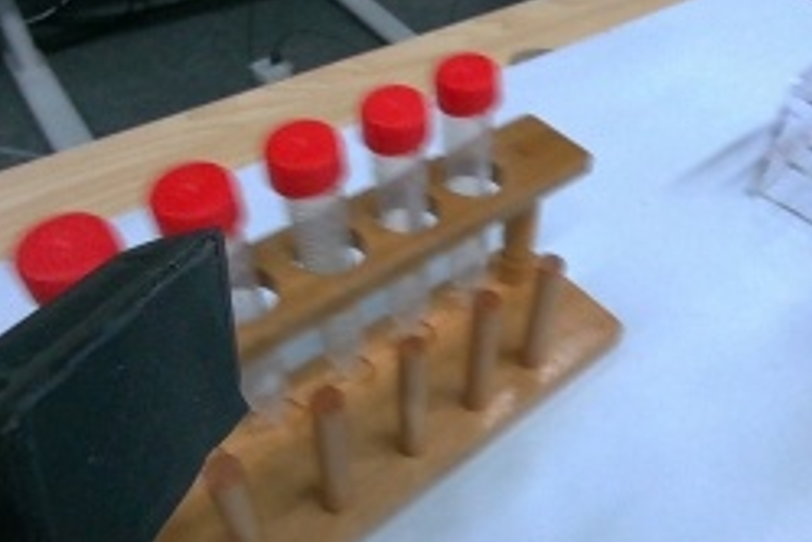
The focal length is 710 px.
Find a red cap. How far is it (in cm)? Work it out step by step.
Position in the image: (70, 239)
Opposite edges: (23, 277), (103, 221)
Span in pixels = √((103 - 23)² + (277 - 221)²) = 98 px
Actual span ≈ 1.9 cm
Distance from the camera = focal length × actual span / span in pixels = 710 × 1.9 / 98 = 13.8 cm
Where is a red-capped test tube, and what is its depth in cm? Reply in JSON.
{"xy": [392, 106], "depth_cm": 20.1}
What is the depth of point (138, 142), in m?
0.42
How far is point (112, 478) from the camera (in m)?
0.07
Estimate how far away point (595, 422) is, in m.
0.28
